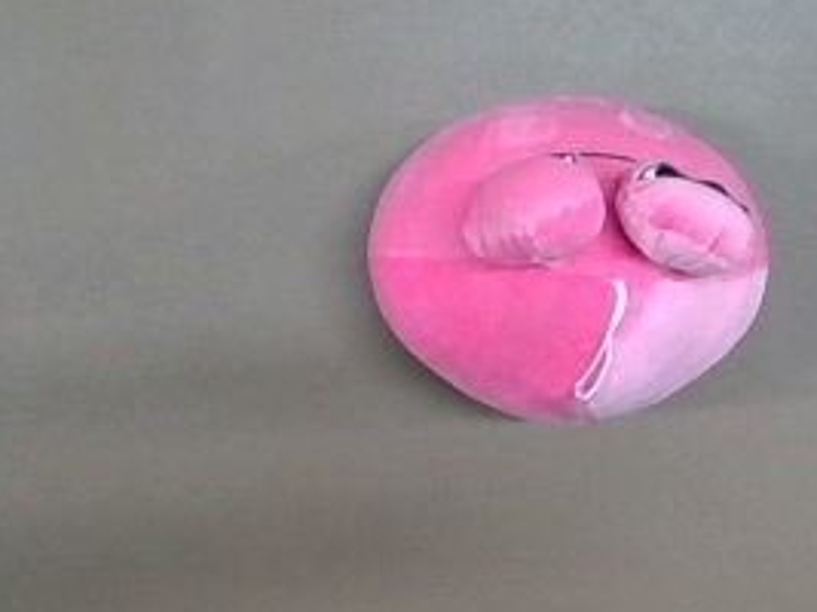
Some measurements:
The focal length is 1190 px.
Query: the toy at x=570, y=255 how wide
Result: 0.182 m
